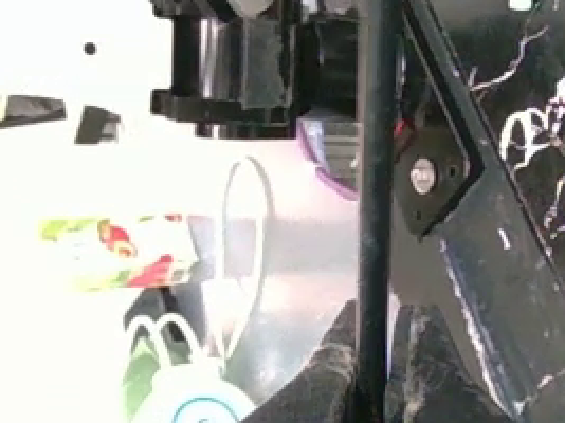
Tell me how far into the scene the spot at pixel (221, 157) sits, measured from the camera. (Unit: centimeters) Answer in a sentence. Along the camera's viewing axis, the spot at pixel (221, 157) is 79.8 centimeters out.
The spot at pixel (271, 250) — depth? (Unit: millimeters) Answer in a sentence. The spot at pixel (271, 250) lies at roughly 708 millimeters from the camera.
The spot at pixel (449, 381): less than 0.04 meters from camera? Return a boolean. False
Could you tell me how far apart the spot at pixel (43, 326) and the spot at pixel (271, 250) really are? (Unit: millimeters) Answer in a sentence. Measured in 3D, the distance from the spot at pixel (43, 326) to the spot at pixel (271, 250) is 814 millimeters.
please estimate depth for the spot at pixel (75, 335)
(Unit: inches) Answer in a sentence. From the lens, the spot at pixel (75, 335) is about 50.3 inches away.
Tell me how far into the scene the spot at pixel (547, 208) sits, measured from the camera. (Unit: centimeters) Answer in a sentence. Along the camera's viewing axis, the spot at pixel (547, 208) is 42.2 centimeters out.
